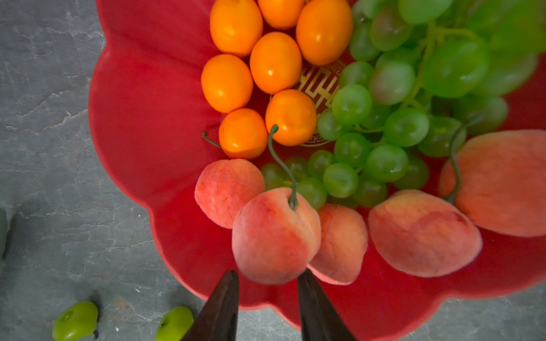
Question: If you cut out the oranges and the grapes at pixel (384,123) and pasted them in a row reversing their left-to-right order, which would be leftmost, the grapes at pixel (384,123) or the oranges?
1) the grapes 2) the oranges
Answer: 1

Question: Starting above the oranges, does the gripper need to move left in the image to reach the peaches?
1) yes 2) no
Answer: 2

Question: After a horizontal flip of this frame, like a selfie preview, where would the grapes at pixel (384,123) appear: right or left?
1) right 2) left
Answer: 2

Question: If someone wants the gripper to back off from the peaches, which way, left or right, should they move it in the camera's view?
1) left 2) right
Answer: 1

